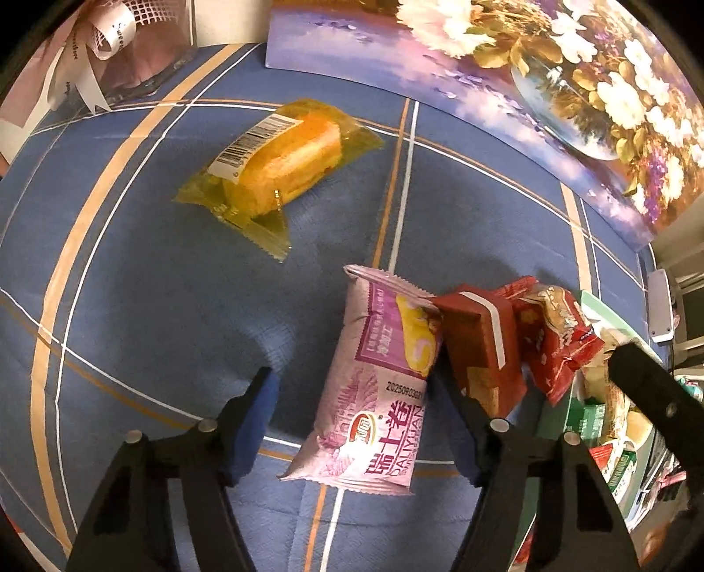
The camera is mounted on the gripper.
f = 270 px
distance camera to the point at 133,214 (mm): 133
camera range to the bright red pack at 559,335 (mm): 113
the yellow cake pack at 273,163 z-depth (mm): 115
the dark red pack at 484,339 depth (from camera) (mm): 109
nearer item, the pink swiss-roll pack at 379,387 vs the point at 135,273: pink swiss-roll pack at 379,387
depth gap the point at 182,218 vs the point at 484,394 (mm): 27
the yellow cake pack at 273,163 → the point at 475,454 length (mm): 144
